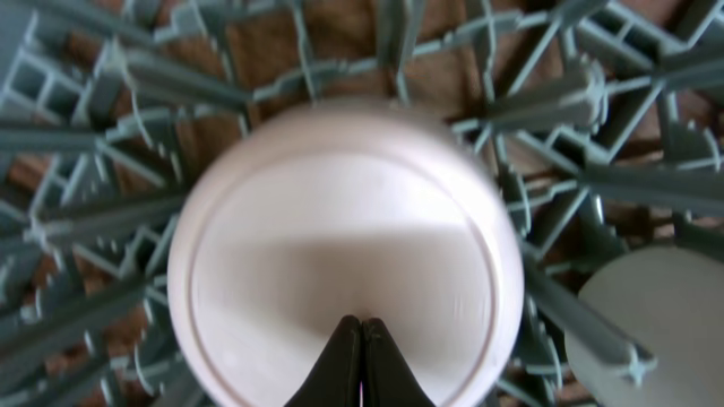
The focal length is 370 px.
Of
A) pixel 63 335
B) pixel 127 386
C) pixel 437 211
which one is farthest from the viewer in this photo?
pixel 127 386

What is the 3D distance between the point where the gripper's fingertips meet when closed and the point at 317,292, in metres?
0.02

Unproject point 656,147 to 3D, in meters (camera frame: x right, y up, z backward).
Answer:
(0.136, 0.026, -0.169)

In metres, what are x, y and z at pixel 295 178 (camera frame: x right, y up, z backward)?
(-0.018, 0.007, -0.099)

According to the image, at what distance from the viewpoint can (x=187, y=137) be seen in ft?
0.60

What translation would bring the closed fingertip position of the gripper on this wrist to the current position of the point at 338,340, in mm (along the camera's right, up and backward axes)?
(-4, 5, 18)

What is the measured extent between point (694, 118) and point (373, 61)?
15.0 centimetres

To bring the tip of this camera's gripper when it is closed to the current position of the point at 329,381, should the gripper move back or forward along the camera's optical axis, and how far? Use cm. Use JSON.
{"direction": "back", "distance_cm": 3.4}

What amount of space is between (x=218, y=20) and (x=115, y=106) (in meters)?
0.07

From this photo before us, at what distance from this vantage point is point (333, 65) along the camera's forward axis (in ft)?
0.53

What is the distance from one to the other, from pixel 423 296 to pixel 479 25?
121 millimetres

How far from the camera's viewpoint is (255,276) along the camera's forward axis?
0.10 metres

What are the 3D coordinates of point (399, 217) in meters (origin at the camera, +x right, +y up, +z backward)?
(0.010, -0.004, -0.098)

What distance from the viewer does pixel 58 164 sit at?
180 mm

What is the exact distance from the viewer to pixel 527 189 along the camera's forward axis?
0.560 feet

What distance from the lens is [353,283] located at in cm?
10.2

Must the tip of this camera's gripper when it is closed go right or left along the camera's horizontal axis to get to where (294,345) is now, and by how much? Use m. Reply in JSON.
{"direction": "left", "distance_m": 0.019}

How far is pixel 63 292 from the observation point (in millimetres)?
188

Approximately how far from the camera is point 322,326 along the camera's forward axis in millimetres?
104

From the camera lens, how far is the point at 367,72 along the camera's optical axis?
169 millimetres

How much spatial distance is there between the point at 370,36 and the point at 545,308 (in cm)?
13.8

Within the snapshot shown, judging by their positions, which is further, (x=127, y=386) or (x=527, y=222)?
(x=127, y=386)

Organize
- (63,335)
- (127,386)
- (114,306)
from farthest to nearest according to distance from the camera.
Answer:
1. (127,386)
2. (114,306)
3. (63,335)

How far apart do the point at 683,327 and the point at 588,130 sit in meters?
0.09

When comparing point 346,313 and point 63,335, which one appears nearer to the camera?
point 346,313

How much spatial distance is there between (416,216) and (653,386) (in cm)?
9.8

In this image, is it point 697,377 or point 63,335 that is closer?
point 697,377
